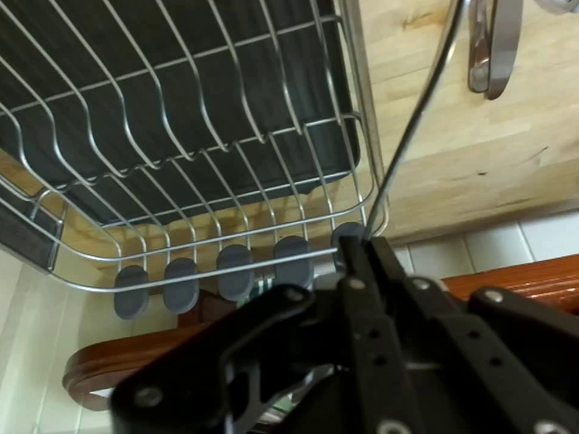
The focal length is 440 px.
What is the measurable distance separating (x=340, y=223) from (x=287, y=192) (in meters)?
0.062

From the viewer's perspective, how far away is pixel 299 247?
1.414ft

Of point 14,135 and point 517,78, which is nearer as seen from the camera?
point 14,135

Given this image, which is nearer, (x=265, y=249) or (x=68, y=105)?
(x=68, y=105)

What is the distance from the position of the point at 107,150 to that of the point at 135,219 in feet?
0.344

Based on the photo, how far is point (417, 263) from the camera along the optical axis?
66.7cm

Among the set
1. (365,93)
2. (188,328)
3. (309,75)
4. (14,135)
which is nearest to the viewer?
(365,93)

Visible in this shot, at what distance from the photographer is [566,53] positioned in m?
0.392

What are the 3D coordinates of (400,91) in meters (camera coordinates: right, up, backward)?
(0.102, 0.116, -0.411)

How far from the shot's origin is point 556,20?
36.4cm

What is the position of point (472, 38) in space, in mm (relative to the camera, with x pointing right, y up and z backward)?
(151, 147, -369)

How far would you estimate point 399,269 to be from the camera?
0.141 metres

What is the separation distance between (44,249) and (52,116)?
140 mm

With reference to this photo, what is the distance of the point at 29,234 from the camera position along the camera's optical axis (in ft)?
1.307

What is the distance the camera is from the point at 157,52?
30.5 centimetres

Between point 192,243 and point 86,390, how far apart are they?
27.5cm

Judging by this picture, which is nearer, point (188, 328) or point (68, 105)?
point (68, 105)

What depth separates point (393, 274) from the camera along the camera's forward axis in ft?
0.451

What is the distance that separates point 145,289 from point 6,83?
220 millimetres

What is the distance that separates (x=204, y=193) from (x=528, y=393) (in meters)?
0.384

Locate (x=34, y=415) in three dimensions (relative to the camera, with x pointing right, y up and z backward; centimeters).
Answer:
(-50.1, -39.1, -85.9)

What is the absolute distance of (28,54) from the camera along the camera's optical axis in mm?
300

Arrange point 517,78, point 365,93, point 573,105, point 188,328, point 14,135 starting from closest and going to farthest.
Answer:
point 365,93
point 14,135
point 517,78
point 573,105
point 188,328
